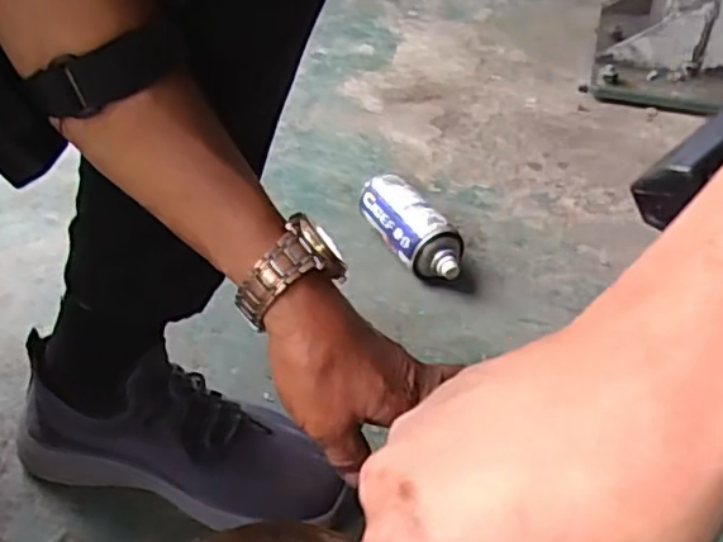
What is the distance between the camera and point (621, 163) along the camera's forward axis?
101.2 cm

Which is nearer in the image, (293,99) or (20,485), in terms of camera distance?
(20,485)

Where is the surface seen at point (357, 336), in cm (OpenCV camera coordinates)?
(-0.2, 3.2, 36.4)

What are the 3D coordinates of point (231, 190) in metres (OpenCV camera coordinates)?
(-0.062, -0.038, 0.346)

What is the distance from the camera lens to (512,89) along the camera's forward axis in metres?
1.233

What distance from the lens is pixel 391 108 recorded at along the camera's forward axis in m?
1.152

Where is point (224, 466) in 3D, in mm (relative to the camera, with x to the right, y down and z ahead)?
(-97, 138, 516)

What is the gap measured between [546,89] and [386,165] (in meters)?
0.412

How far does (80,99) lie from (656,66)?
111.1cm

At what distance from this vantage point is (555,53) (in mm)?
1368

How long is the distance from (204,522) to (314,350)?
25.2 cm

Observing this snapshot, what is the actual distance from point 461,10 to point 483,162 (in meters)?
0.674

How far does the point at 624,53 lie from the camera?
1.219m

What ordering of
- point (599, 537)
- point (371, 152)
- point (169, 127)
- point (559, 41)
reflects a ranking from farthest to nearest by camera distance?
point (559, 41)
point (371, 152)
point (169, 127)
point (599, 537)

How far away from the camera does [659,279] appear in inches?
6.94

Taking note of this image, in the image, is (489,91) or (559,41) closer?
(489,91)

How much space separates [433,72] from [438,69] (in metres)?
0.022

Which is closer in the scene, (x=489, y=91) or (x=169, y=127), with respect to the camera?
(x=169, y=127)

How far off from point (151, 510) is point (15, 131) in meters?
0.317

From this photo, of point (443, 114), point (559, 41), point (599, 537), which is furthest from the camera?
point (559, 41)

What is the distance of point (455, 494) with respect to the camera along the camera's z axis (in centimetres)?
17.1

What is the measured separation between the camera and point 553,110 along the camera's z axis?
1181 mm

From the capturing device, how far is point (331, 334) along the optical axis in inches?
13.86
